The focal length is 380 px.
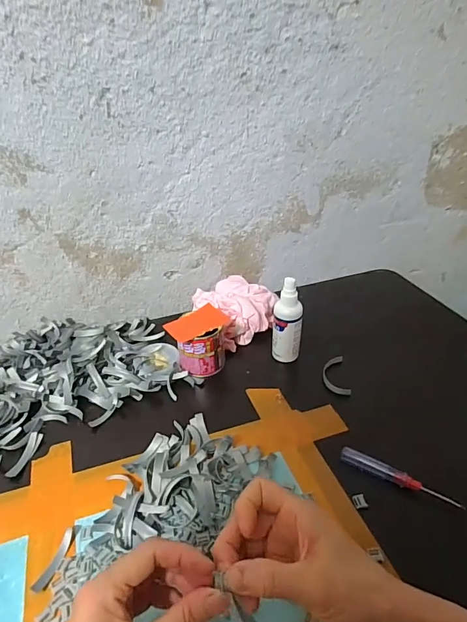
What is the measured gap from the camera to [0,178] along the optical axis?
47.7cm

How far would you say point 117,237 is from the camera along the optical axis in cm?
56.6

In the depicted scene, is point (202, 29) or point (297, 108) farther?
point (297, 108)

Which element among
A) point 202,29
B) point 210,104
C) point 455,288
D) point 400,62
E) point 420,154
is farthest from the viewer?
point 455,288

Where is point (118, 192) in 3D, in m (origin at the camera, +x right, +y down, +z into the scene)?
(-0.160, -0.166, 0.533)

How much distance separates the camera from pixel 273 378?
0.599m

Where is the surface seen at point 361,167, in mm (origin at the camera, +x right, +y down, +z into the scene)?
(216, -243, 650)

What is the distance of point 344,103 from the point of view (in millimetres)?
577

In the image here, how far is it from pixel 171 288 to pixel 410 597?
50.3cm

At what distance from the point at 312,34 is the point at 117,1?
0.249 m

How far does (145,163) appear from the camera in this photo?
0.526m

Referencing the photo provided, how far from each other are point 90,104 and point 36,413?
1.272 feet

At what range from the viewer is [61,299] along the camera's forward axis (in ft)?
1.927

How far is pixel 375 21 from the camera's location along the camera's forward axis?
529 millimetres

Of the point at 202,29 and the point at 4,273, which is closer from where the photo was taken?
the point at 202,29

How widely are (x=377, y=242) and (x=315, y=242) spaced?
0.499ft

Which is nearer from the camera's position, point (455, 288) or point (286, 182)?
point (286, 182)

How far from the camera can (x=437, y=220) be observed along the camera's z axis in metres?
0.778

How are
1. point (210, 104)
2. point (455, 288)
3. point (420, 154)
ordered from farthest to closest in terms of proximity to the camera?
point (455, 288), point (420, 154), point (210, 104)

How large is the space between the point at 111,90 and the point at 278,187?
0.904ft

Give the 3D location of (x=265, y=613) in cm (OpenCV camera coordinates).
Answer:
(2.6, 24.7, 31.2)

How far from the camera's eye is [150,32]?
0.452 meters

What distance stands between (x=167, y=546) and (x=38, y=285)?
43.6 cm
